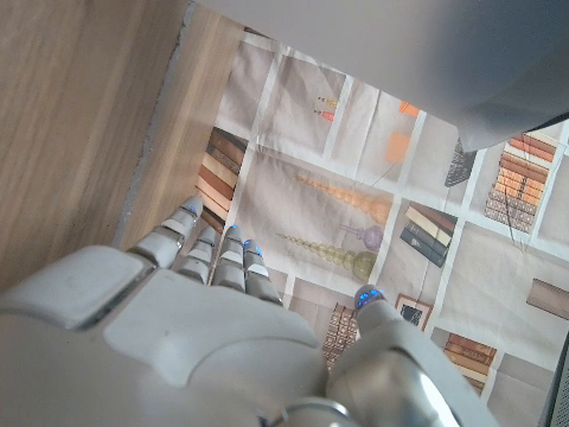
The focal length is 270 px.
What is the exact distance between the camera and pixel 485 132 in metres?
0.174

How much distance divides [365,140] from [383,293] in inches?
11.32

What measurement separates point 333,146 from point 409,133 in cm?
15.4

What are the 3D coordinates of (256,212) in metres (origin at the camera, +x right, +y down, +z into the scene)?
(-0.058, -0.001, 0.525)

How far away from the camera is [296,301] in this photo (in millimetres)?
526

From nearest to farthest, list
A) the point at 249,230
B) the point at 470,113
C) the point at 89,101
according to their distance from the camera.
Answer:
the point at 89,101, the point at 470,113, the point at 249,230

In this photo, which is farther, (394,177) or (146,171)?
(394,177)

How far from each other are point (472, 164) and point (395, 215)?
0.183 metres

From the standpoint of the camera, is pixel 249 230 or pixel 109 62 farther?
pixel 249 230

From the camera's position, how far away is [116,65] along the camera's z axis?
0.169m

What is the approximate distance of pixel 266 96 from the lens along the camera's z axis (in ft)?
1.754

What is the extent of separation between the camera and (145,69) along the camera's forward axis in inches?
8.13

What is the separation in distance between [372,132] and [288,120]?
170 mm

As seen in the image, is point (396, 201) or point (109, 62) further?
point (396, 201)

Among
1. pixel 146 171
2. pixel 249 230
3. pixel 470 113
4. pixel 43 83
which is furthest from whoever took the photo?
pixel 249 230

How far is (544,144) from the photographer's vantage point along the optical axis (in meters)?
0.606

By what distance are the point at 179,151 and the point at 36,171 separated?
23.4 cm

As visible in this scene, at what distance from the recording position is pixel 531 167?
603 mm

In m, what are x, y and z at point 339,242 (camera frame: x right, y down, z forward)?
(0.108, 0.055, 0.550)

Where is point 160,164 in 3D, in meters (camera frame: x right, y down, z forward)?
(-0.145, -0.053, 0.296)

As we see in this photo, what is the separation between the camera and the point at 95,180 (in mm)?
180

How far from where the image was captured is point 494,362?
59.1cm

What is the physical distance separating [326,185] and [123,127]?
403 millimetres
